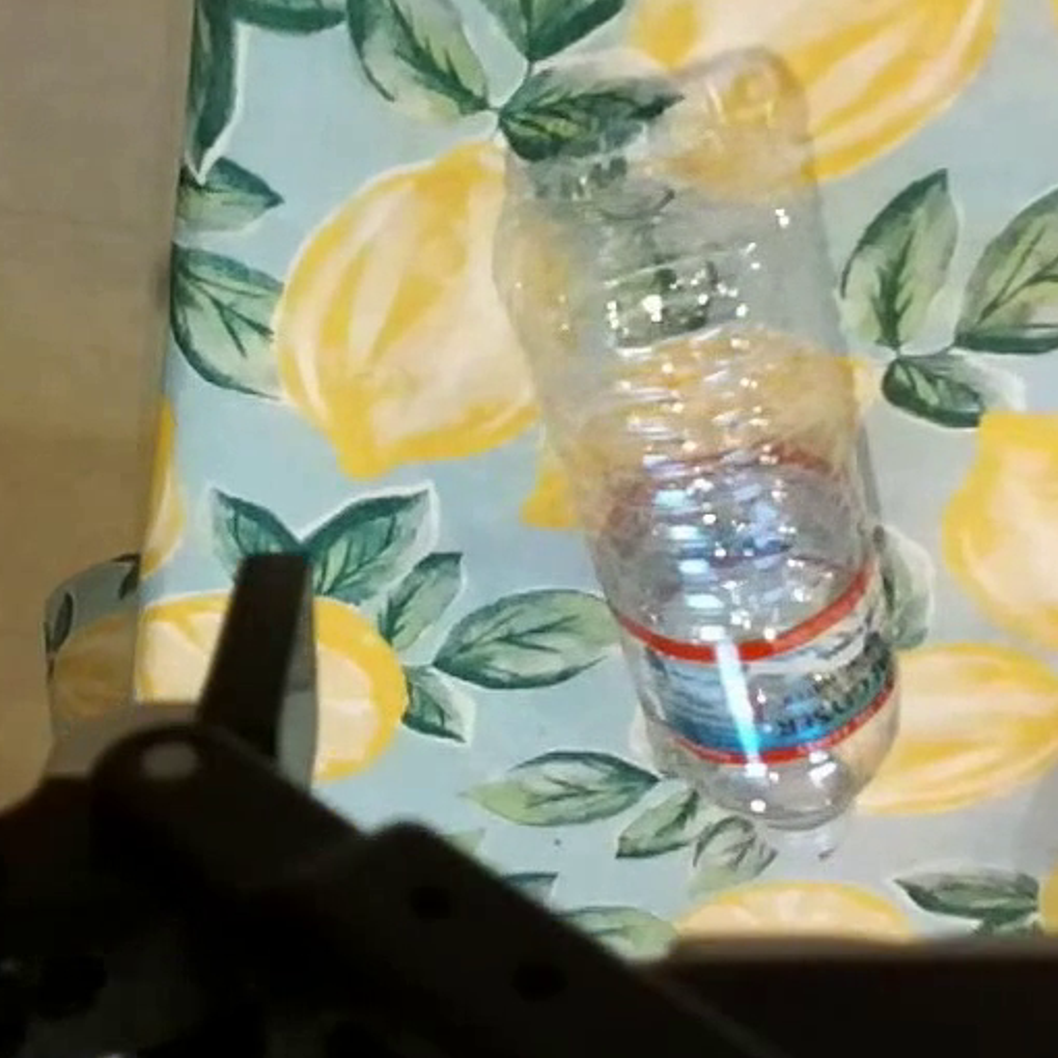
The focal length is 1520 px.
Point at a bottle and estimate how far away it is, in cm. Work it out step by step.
Location: (660, 258)
Opposite edges: (569, 491), (859, 437)
Size in the image = sqrt((859 - 569)**2 + (491 - 437)**2) = 295 px
Physical size ~ 6.9 cm
Distance = focal length * physical size / size in the image = 1520 * 6.9 / 295 = 35.6 cm
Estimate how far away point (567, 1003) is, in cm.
8.3
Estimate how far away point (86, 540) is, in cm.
138.8
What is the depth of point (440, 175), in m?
0.33
